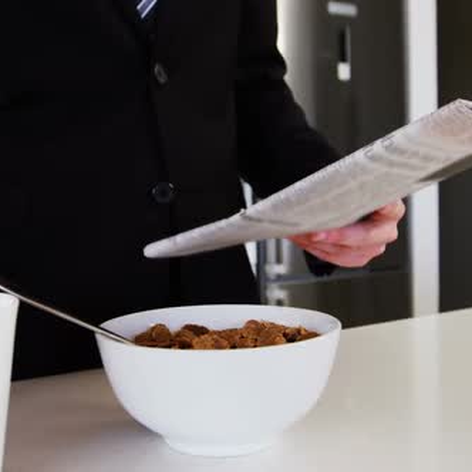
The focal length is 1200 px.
longest extent of the white cereal bowl: 14 cm
